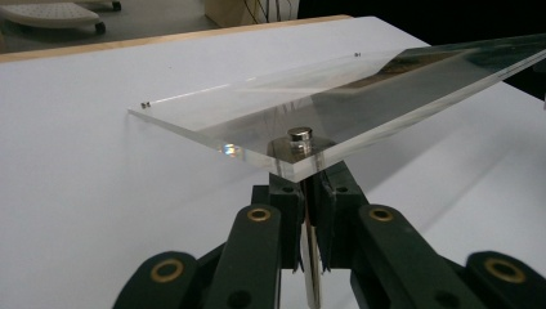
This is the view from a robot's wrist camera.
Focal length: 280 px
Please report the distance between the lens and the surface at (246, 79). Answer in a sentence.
The z-distance from the camera to the surface at (246, 79) is 13.2 inches.
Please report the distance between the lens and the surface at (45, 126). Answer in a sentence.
The z-distance from the camera to the surface at (45, 126) is 9.2 inches.
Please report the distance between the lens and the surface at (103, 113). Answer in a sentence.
The z-distance from the camera to the surface at (103, 113) is 10.0 inches.
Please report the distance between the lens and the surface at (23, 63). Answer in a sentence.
The z-distance from the camera to the surface at (23, 63) is 11.4 inches.
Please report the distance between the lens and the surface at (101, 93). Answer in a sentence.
The z-distance from the camera to the surface at (101, 93) is 10.8 inches.
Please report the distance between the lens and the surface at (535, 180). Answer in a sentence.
The z-distance from the camera to the surface at (535, 180) is 11.1 inches.
